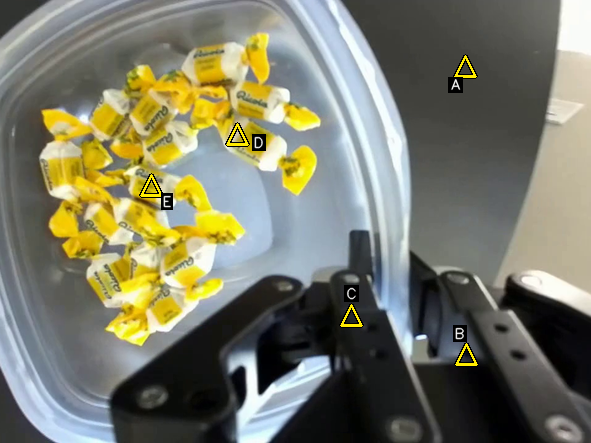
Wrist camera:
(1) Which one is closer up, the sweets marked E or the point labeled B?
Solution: the point labeled B
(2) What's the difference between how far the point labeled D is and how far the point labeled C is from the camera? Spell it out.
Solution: four inches
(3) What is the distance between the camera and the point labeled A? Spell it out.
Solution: fifteen inches
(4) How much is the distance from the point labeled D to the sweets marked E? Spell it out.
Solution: two inches
